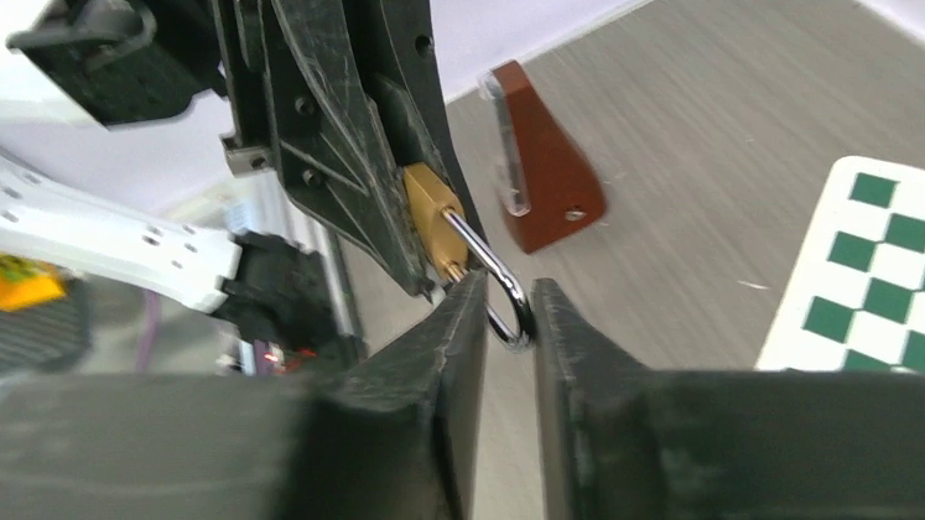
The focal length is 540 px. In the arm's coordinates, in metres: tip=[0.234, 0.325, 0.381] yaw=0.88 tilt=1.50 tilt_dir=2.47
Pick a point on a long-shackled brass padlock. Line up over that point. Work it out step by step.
Long-shackled brass padlock: pixel (448, 235)
Spot straight below the gripper: (623, 495)
Gap right in the picture ≈ -0.019 m
Gap up in the picture ≈ 0.021 m
Picture right, in the arm's axes = (cos(yaw), sin(yaw)) = (cos(0.88), sin(0.88)) = (0.637, 0.771)
Picture up, in the arm's axes = (-sin(yaw), cos(yaw)) = (-0.771, 0.637)
Move = gap right · picture right + gap up · picture up = -0.019 · (0.637, 0.771) + 0.021 · (-0.771, 0.637) = (-0.028, -0.001) m
New position = tip + move = (0.234, 0.325) + (-0.028, -0.001) = (0.206, 0.324) m
Distance to move = √((-0.028)² + (-0.001)²) = 0.028 m
Lined up already (within 0.02 m)? 0.028 ≥ 0.02, so no
